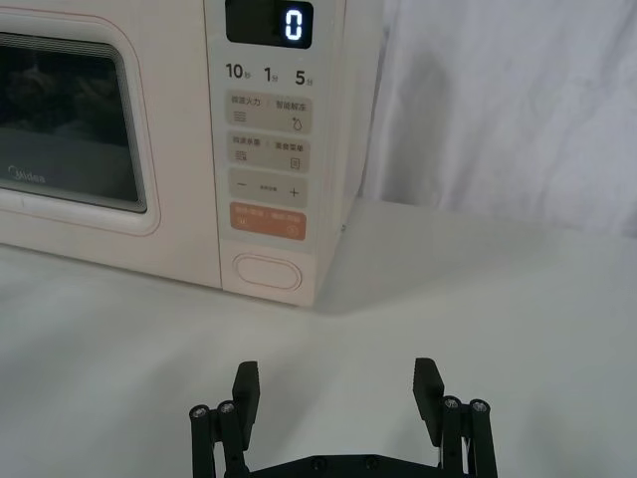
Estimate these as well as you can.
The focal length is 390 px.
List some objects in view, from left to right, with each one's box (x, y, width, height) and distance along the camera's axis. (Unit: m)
- white microwave oven: [0, 0, 383, 305], 0.270 m
- white curtain: [362, 0, 275, 236], 0.527 m

